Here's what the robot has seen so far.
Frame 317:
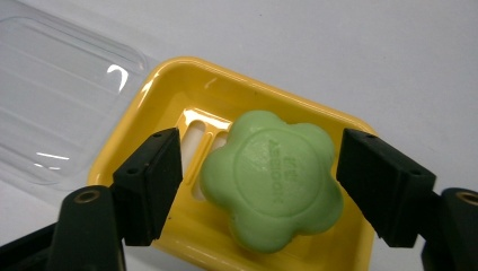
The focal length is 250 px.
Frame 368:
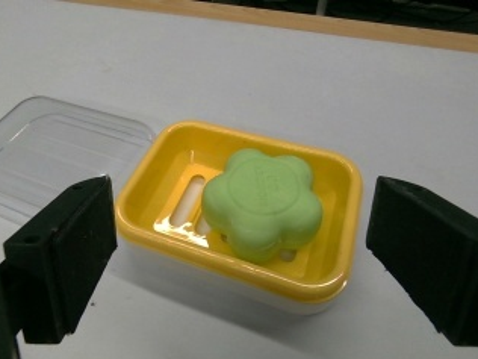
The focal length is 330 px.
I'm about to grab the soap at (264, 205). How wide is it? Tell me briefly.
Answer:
Around 6.1 centimeters, I'd say.
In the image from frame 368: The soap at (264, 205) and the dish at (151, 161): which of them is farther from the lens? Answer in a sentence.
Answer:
It's the dish.
